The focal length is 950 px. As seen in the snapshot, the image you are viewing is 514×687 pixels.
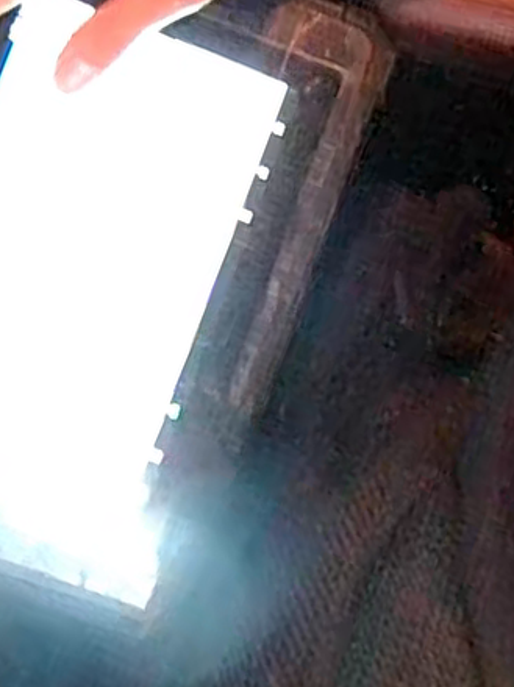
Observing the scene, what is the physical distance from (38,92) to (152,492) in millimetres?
194

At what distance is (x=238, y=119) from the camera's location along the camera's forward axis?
439 mm

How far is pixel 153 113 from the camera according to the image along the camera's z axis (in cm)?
43.6

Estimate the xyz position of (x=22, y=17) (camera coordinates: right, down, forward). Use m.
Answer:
(-0.106, -0.148, 0.410)

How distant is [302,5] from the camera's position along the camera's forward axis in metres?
0.431

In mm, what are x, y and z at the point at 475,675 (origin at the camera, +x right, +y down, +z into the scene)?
(68, 104, 329)

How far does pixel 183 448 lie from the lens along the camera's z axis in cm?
44.6

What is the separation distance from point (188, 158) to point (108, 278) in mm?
68

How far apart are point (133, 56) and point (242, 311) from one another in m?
0.130

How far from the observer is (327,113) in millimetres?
439

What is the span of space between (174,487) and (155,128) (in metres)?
0.167

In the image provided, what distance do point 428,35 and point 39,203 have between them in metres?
0.221

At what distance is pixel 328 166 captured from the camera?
44.2 cm

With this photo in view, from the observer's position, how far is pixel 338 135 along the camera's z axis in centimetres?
44.1

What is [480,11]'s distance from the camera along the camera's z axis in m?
0.473

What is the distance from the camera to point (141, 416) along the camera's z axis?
0.450m

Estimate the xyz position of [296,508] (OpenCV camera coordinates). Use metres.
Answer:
(0.015, 0.067, 0.410)

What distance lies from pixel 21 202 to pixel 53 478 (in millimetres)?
130
